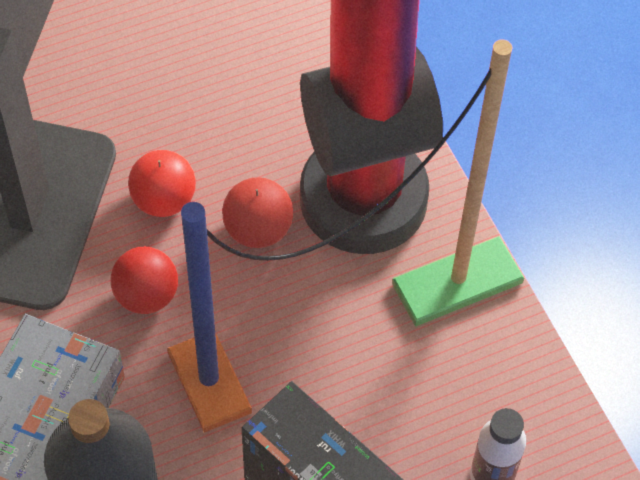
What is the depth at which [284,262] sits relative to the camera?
1.650 m

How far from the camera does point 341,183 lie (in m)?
1.607

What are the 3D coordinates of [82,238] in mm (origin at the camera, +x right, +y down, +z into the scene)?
(-247, -2, 1648)

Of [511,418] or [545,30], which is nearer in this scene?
[511,418]

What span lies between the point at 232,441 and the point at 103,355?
5.96 inches

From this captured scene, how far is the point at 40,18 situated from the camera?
1614 mm

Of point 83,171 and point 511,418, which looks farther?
point 83,171

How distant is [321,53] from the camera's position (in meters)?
1.789

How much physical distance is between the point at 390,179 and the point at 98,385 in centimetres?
35.6

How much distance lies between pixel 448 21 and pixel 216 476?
4.972 feet

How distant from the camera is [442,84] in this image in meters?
2.797

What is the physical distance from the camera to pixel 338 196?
163.2 cm

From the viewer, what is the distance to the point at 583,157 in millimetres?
2723

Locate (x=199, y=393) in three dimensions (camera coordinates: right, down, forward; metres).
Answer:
(-0.118, 0.150, 1.555)

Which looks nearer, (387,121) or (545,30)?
(387,121)

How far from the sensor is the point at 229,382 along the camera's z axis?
1.562 m

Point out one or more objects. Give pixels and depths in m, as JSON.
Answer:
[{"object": "bottle", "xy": [499, 447], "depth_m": 1.440}]

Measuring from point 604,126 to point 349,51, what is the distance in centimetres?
141.2
